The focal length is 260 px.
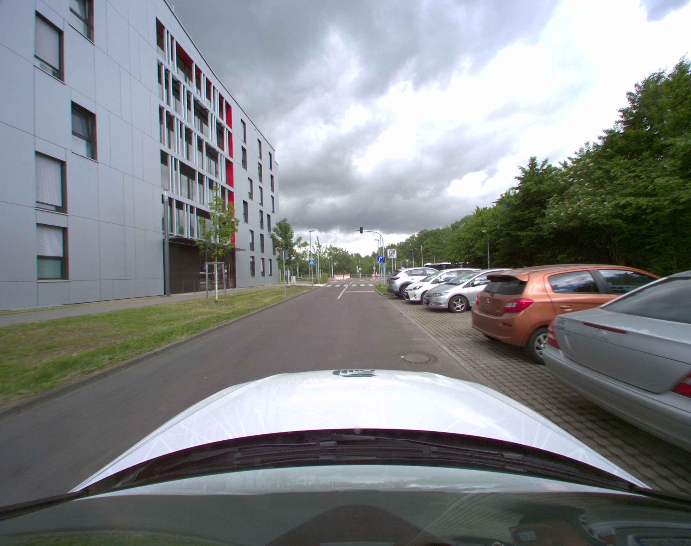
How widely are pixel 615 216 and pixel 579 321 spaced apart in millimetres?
12573

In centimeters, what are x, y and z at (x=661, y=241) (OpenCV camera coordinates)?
(1106, -105, 920)

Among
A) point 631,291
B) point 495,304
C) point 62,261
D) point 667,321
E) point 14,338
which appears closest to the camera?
point 667,321

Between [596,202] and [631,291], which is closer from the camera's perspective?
[631,291]

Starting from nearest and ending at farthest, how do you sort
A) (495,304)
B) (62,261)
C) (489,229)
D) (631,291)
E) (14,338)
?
(631,291) → (495,304) → (14,338) → (62,261) → (489,229)

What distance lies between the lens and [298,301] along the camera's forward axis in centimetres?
1422

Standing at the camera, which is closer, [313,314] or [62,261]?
[313,314]

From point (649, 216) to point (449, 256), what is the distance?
15.7m

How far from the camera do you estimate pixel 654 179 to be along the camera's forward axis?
814 centimetres

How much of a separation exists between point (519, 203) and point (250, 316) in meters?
15.2

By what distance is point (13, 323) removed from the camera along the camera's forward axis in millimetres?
5972

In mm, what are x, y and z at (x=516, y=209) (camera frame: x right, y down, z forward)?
(9625, -3544, 14963)

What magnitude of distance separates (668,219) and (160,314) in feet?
54.8

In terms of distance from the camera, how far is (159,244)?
1584cm

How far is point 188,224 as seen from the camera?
60.6 ft

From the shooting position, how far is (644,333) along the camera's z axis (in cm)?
190

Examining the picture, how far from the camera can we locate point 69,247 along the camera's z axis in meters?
11.1

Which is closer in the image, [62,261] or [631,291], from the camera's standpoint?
[631,291]

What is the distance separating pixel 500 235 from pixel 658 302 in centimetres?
1540

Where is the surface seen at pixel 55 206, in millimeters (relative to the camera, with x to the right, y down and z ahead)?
(-12391, -2695, 10850)

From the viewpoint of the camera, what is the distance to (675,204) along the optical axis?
7953 millimetres

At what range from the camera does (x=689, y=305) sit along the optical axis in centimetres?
214

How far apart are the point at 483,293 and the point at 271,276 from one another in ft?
103
